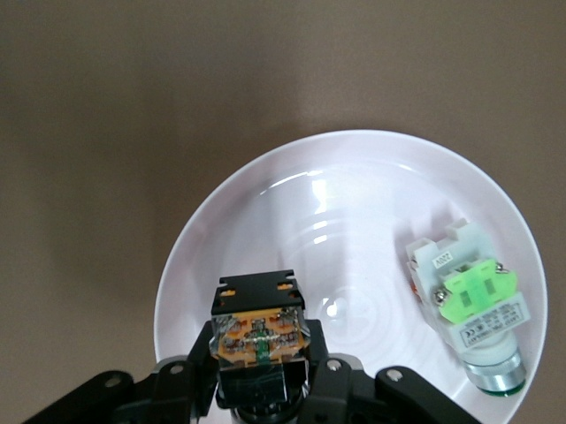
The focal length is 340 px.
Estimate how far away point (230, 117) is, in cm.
15.8
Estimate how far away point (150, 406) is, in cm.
9.0
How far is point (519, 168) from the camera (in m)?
0.172
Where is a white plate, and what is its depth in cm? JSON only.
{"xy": [329, 207], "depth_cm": 16.5}
